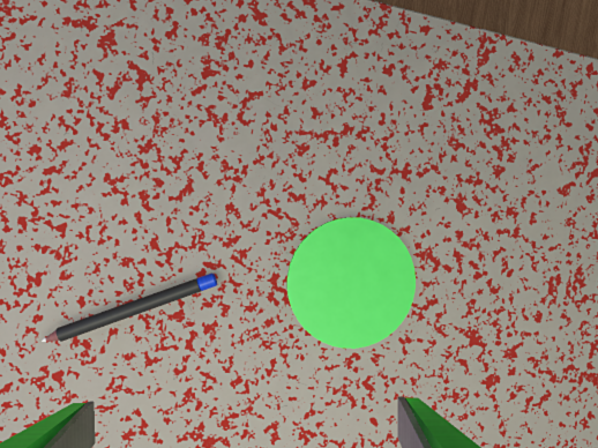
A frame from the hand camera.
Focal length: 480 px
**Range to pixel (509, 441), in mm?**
409 mm.

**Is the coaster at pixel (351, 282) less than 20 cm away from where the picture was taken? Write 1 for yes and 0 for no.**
0

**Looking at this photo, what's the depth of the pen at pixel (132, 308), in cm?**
35.9 cm.

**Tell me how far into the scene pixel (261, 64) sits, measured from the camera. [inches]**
14.8 in.

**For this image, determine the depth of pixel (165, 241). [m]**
0.371 m.

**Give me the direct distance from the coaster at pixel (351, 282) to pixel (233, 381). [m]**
0.121 m.

